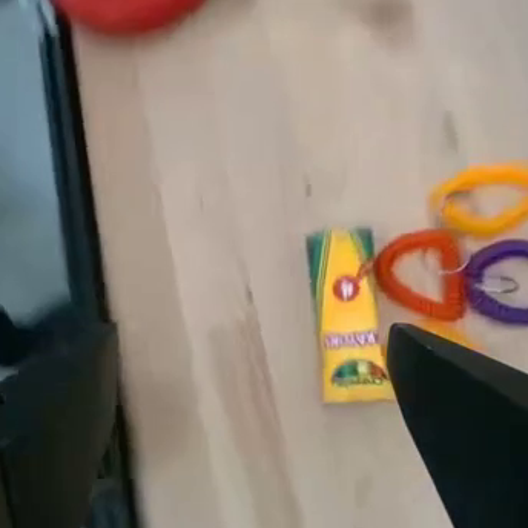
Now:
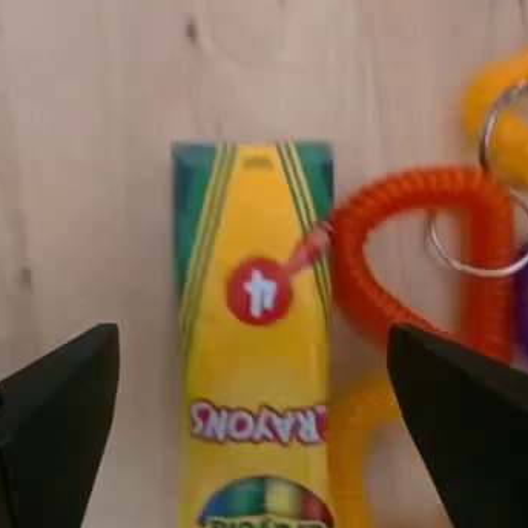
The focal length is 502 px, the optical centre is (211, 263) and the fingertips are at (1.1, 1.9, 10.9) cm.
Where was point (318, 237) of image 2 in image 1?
[368, 264]
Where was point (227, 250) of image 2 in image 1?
[331, 274]
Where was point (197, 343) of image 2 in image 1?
[323, 310]
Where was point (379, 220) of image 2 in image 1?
[397, 254]
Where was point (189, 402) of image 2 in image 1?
[323, 333]
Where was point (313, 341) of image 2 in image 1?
[370, 305]
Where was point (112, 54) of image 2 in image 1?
[276, 202]
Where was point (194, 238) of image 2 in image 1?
[317, 271]
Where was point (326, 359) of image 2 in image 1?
[375, 312]
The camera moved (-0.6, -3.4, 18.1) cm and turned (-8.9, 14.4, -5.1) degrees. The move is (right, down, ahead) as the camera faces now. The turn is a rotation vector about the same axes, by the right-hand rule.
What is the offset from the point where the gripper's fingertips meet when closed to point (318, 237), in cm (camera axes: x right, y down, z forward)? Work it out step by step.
Same point in image 1: (368, 264)
Lens distortion: small
Corrected for the turn = (368, 264) rotated by (8.9, -14.4, 5.1) degrees = (241, 195)
Parallax in x = 241 - 318 = -77 px
Pixels from centre = 241 - 211 = 30 px
Depth = (focal length * move right - pixels from centre * move ahead) / parallax = (502 * (-0.6) - 30 * 18.1) / (-77) = (-301.2 - 543) / (-77) = -844.2 / (-77) = 11.0 cm
Right of the camera = (x - centre x) * depth / focal length = (318 - 211) * 11.0 / 502 = 2.3 cm
Down from the camera = (y - centre y) * depth / focal length = (237 - 263) * 11.0 / 502 = -0.6 cm
Offset = (right, down, depth) - fingertips = (2.3, -0.6, 11.0) - (1.1, 1.9, 10.9) = (1.2, -2.5, 0.1) cm
Between the fingers? no
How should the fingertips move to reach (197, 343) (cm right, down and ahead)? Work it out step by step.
Same point in image 1: (323, 310)
Lens distortion: small
Corrected for the turn = (323, 310) rotated by (8.9, -14.4, 5.1) degrees = (194, 235)
Parallax in y = 235 - 343 = -108 px
Pixels from centre = 235 - 263 = -28 px
Depth = (focal length * move down - pixels from centre * move ahead) / parallax = (502 * (-3.4) - (-28) * 18.1) / (-108) = (-1706.8 - (-506.8)) / (-108) = -1200 / (-108) = 11.1 cm
Right of the camera = (x - centre x) * depth / focal length = (197 - 211) * 11.1 / 502 = -0.3 cm
Down from the camera = (y - centre y) * depth / focal length = (343 - 263) * 11.1 / 502 = 1.8 cm
Offset = (right, down, depth) - fingertips = (-0.3, 1.8, 11.1) - (1.1, 1.9, 10.9) = (-1.4, -0.1, 0.2) cm
Between the fingers? yes
